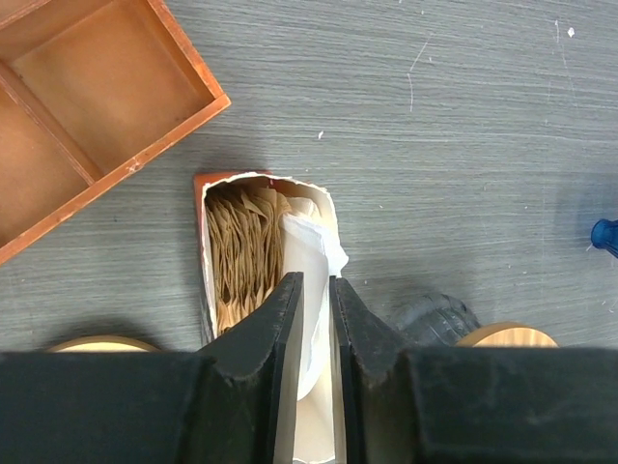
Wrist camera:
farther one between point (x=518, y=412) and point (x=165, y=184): Point (x=165, y=184)
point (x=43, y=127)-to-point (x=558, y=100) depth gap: 16 cm
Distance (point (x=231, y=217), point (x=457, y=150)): 24 cm
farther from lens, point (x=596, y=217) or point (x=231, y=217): Point (x=596, y=217)
